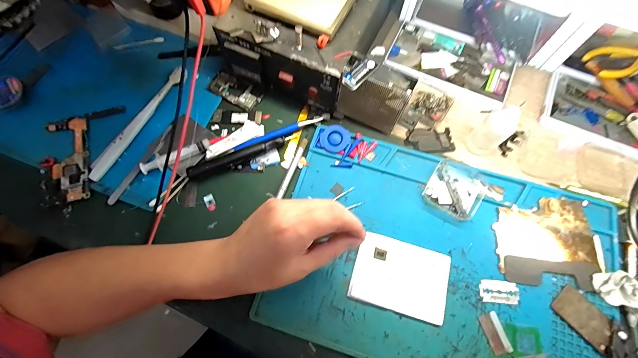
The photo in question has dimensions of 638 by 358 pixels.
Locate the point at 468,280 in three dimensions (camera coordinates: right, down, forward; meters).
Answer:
(0.167, 0.114, 0.331)

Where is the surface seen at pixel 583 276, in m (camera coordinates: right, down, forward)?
(0.294, 0.108, 0.329)

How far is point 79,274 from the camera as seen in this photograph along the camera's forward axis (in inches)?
10.72

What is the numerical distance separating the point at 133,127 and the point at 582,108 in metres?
0.611

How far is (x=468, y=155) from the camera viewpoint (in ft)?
1.277

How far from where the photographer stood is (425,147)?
1.280 ft

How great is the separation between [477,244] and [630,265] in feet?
0.549

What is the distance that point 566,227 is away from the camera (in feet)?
1.142

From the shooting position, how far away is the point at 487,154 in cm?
39.1

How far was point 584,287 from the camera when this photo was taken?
1.077 feet

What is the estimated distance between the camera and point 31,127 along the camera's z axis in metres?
0.415

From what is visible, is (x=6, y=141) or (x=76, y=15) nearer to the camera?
(x=6, y=141)

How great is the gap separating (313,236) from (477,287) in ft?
0.699

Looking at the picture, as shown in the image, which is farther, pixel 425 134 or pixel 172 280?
pixel 425 134

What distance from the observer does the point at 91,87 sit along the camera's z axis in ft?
1.447

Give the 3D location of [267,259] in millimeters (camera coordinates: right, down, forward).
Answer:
(-42, 66, 242)

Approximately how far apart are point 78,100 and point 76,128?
7.8 centimetres

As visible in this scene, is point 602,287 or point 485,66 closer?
point 602,287

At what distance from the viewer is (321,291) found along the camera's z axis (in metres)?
0.326

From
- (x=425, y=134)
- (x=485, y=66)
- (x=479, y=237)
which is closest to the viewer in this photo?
(x=479, y=237)

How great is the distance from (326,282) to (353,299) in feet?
0.109

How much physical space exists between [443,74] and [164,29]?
425 millimetres

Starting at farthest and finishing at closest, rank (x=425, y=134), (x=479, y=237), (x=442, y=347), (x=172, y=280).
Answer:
1. (x=425, y=134)
2. (x=479, y=237)
3. (x=442, y=347)
4. (x=172, y=280)
